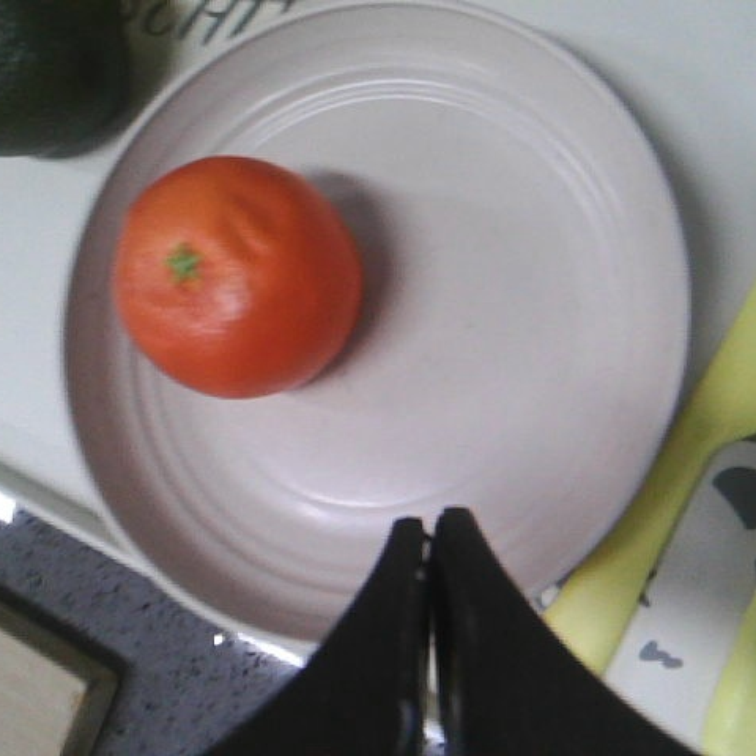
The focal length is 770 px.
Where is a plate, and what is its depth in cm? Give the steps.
Position in the image: (503, 385)
Endpoints: (67, 374), (682, 247)
Size in the image = sqrt((682 - 67)**2 + (374 - 247)**2) = 628 px
Real size ~ 19.7 cm
Distance = focal length * real size / size in the image = 770 * 19.7 / 628 = 24.2 cm
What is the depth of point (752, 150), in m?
0.226
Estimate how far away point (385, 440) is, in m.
0.242
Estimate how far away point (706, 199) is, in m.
0.227
